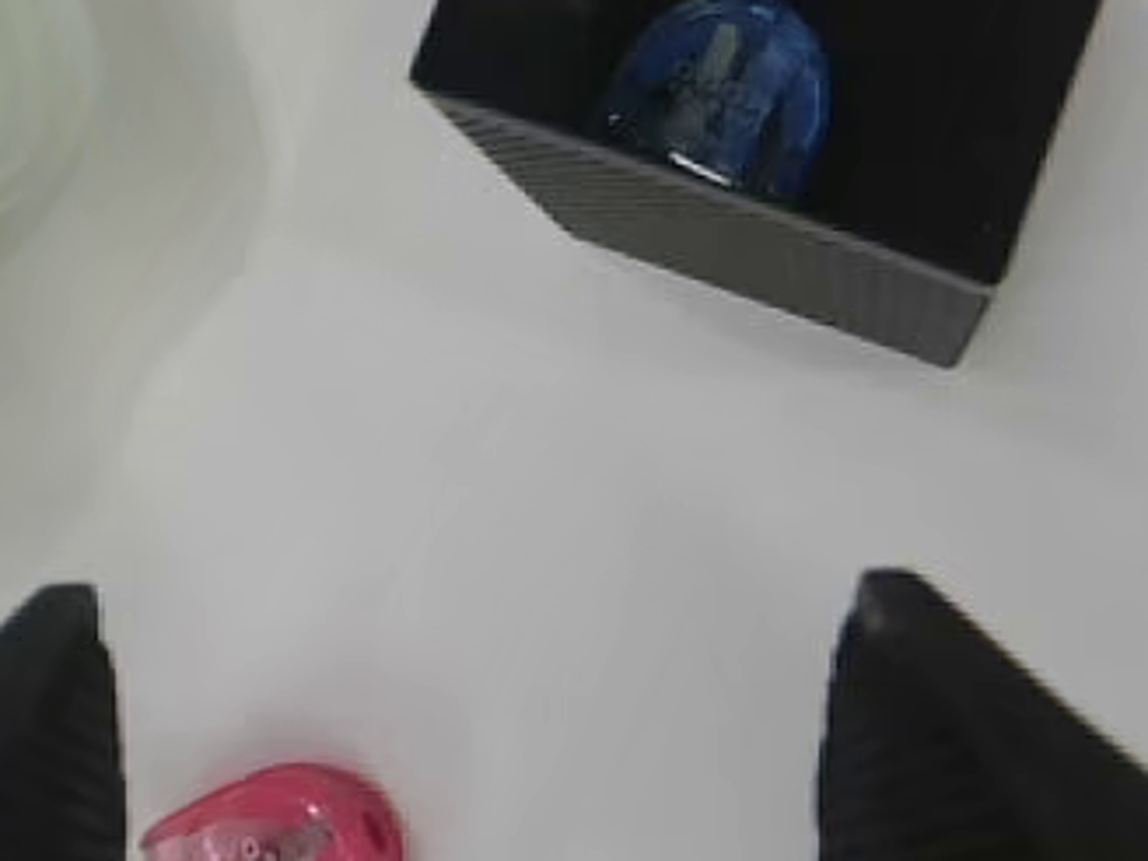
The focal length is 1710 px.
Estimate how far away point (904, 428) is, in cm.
28.5
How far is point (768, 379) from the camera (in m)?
0.291
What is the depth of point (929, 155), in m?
0.281
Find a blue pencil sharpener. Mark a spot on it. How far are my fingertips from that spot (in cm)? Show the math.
Where the fingertips would meet: pixel (459, 627), depth ≈ 12.1 cm
Blue pencil sharpener: pixel (722, 89), depth ≈ 27.8 cm
Ahead = object depth - fingertip depth = 27.8 - 12.1 = 15.7 cm
Right of the fingertips ≈ 4.1 cm
Down from the fingertips ≈ -5.4 cm
Total distance = √(ahead² + right² + down²) = √(15.7² + 4.1² + (-5.4)²) = 17.1 cm
